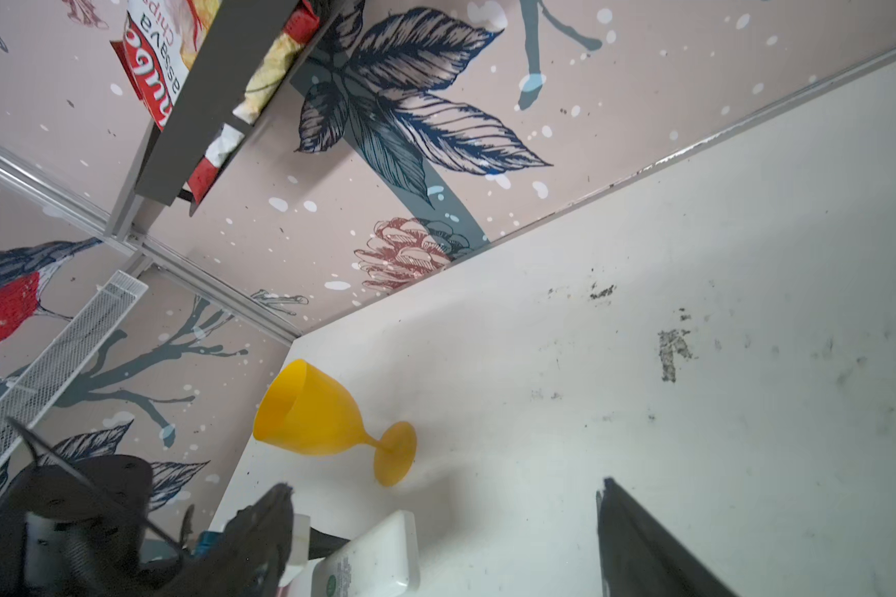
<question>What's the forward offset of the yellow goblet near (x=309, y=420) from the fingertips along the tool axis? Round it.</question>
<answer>7 in in the pointing direction.</answer>
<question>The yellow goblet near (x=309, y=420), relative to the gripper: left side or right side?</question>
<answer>Going by the photo, left.</answer>
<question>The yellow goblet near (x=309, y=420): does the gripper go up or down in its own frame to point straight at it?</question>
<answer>Go down.</answer>
